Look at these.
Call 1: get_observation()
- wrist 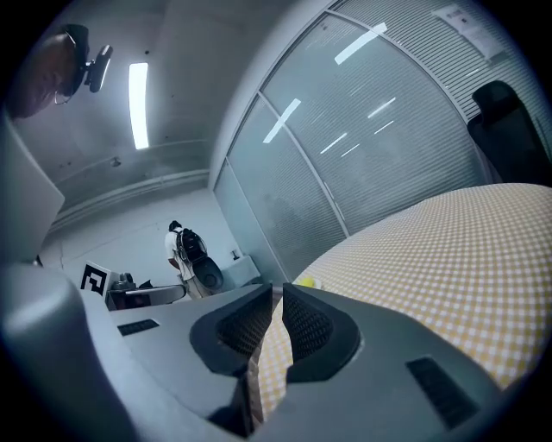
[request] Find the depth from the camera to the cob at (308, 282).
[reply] about 43.5 cm
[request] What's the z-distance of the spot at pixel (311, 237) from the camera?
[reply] about 124.3 cm
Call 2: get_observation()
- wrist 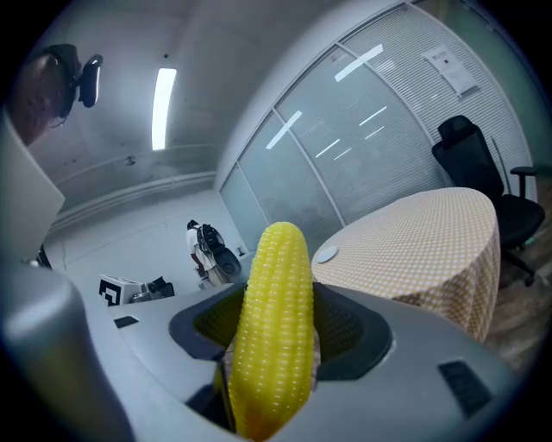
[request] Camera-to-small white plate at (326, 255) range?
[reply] about 69.4 cm
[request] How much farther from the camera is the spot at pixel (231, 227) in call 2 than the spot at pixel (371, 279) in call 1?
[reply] 255.5 cm
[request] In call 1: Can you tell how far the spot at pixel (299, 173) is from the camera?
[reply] about 110.5 cm
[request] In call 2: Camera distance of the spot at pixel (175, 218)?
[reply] about 229.6 cm
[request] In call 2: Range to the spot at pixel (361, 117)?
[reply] about 85.5 cm
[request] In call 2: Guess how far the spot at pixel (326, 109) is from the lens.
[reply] about 101.0 cm
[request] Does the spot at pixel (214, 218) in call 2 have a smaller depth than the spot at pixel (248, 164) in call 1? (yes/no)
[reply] no
